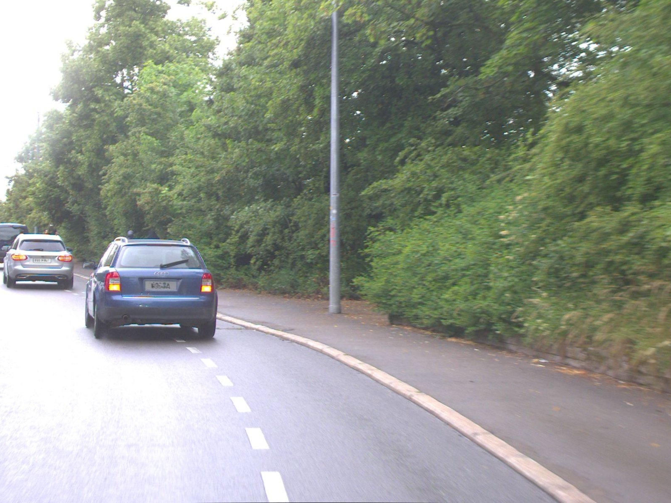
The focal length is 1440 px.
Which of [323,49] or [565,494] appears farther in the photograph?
[323,49]

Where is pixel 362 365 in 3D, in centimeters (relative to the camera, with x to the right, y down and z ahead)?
(30, 125, 1584)

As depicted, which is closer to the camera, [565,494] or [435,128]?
[565,494]

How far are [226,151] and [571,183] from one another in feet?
91.8

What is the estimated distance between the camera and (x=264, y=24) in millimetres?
33613

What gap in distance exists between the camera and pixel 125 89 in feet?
170

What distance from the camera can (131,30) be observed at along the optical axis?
5064 centimetres

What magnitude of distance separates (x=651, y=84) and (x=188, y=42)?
37.3 meters

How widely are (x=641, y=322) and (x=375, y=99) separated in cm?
1368

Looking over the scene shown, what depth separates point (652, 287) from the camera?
13600 mm

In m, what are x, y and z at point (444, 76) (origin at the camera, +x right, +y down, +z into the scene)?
(2.20, -3.52, 29.12)

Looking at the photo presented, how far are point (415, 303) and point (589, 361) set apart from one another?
677 centimetres

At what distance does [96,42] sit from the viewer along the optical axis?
191ft

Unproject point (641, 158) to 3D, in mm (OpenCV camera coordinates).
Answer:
(3027, -916, 14264)

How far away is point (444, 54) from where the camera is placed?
3019cm

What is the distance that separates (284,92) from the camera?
96.6ft

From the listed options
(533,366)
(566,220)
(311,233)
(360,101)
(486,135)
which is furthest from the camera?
(311,233)

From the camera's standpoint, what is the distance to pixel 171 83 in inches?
1800

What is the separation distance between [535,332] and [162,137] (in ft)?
92.0

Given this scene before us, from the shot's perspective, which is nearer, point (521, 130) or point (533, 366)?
point (533, 366)

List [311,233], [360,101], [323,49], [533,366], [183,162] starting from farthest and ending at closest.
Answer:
[183,162]
[311,233]
[360,101]
[323,49]
[533,366]

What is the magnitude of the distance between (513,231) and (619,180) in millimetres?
3207

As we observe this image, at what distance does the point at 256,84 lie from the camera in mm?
33504
